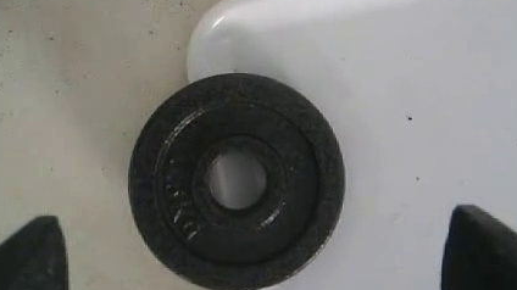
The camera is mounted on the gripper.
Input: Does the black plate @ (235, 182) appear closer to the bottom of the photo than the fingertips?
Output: No.
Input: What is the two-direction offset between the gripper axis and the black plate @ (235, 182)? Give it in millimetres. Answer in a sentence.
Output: Move 6 mm to the left and 54 mm down.
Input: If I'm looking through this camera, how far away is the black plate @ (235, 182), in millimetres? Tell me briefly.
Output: Maybe 259 mm.
